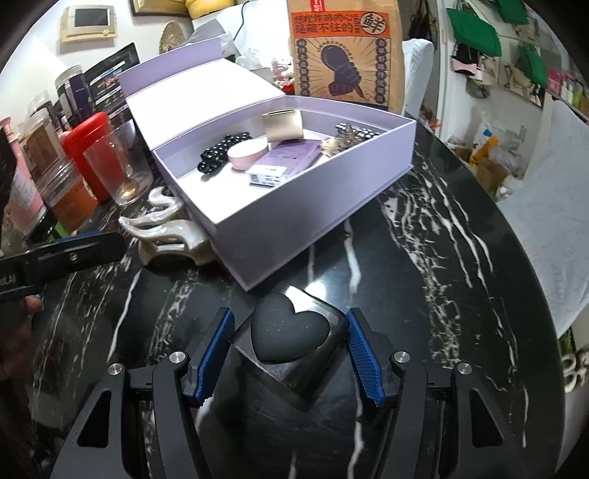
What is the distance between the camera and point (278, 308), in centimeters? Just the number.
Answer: 9.6
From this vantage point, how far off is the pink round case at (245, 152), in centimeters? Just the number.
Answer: 23.6
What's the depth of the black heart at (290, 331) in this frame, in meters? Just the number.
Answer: 0.088
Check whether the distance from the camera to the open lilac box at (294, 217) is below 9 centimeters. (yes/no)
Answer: no
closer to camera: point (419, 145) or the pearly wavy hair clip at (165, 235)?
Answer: pearly wavy hair clip at (165, 235)
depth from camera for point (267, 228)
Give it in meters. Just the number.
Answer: 0.129
